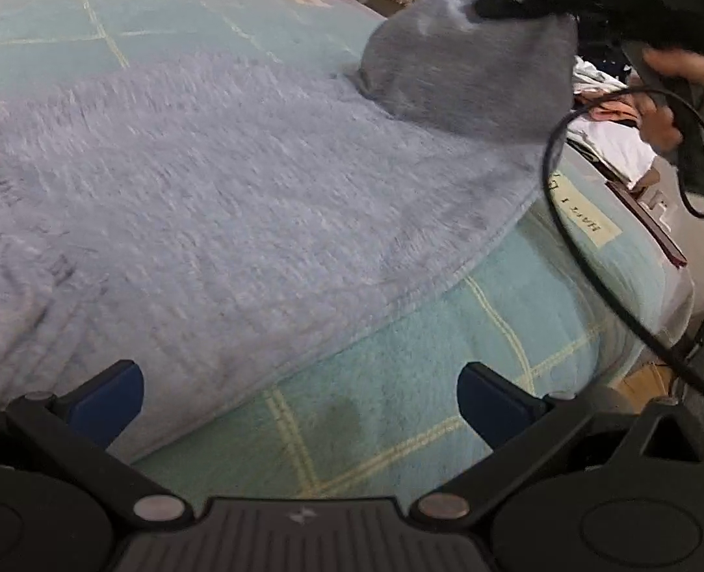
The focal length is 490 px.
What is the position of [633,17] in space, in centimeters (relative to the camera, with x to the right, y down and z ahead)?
(19.0, -16.8, 24.0)

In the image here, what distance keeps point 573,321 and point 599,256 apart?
0.133m

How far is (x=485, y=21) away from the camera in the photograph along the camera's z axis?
318 millimetres

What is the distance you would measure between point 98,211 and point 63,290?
65 mm

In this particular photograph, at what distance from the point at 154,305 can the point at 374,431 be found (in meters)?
0.112

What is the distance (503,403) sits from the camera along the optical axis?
0.122 metres

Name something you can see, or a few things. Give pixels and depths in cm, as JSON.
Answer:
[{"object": "bed", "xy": [437, 385], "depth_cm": 24.5}]

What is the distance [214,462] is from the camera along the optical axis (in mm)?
171

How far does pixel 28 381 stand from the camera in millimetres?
140

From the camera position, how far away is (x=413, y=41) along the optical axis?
36.5cm

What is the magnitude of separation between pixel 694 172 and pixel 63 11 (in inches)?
24.78

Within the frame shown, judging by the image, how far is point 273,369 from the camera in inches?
7.92

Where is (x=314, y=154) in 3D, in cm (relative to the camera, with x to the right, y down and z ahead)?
(-2.5, -9.1, 32.4)

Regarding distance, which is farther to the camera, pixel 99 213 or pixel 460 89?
pixel 460 89

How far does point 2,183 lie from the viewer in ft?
0.614

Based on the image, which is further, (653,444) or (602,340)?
(602,340)

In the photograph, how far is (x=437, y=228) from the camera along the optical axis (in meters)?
0.319

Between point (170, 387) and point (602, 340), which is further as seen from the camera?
point (602, 340)
